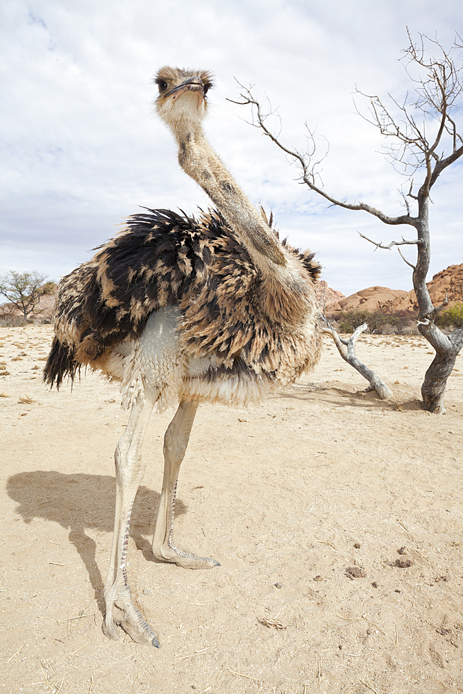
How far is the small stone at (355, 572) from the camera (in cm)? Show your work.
Edges: (344, 573), (365, 571)
Real size ≈ 13.3 cm
Size in the image = √((365 − 344)² + (573 − 571)²) = 21 px
Focal length ≈ 440 px
Distance from the camera = focal length × real size / size in the image = 440 × 13.3 / 21 = 278.7 cm
